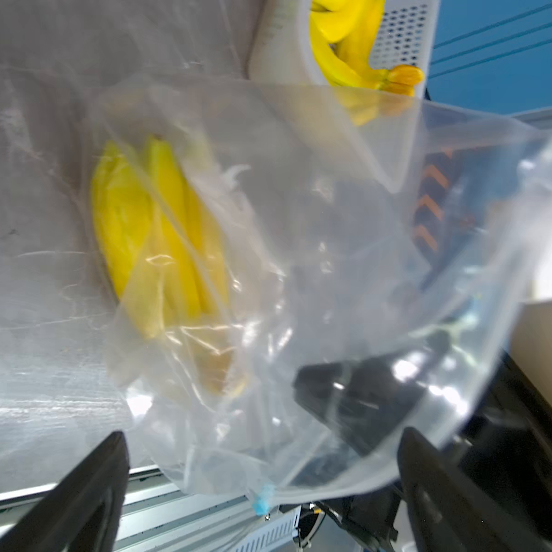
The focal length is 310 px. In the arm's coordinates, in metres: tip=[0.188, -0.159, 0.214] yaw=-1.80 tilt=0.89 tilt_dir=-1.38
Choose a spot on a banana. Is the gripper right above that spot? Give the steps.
Banana: pixel (335, 24)
Where the gripper would land: (62, 317)
Offset right in the image: about 0.297 m
Offset up in the image: about 0.284 m
Image right, in the arm's axes = (cos(yaw), sin(yaw)) = (cos(-1.80), sin(-1.80)) = (-0.227, -0.974)
Image up, in the arm's axes = (-sin(yaw), cos(yaw)) = (0.974, -0.227)
Move = offset right * image right + offset up * image up = 0.297 * (-0.227, -0.974) + 0.284 * (0.974, -0.227) = (0.209, -0.354) m
Goal = tip + move = (0.188, -0.159) + (0.209, -0.354) = (0.397, -0.513) m
Distance to move = sqrt(0.209^2 + (-0.354)^2) = 0.411 m
Lined up (within 0.02 m)? 0.411 >= 0.02, so no
